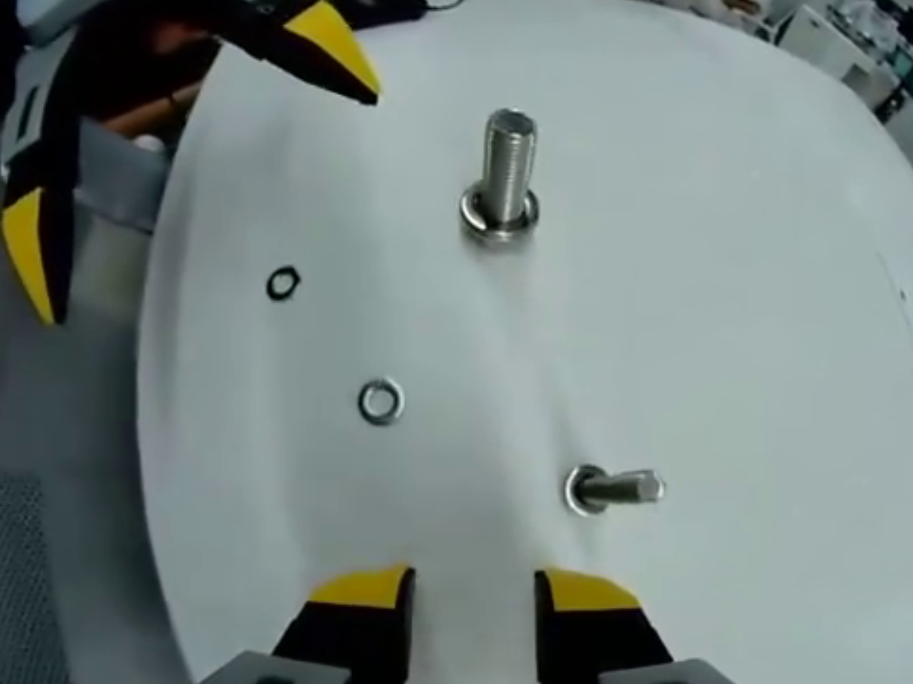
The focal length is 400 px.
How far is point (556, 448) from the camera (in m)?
0.157
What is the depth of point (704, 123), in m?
0.213
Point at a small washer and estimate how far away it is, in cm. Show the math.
Position in the image: (377, 390)
Opposite edges: (380, 378), (380, 426)
Size in pixels = 426 - 378 = 48 px
Actual size ≈ 2.0 cm
Depth = focal length × actual size / size in pixels = 400 × 2.0 / 48 = 16.7 cm
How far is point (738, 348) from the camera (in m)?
0.167
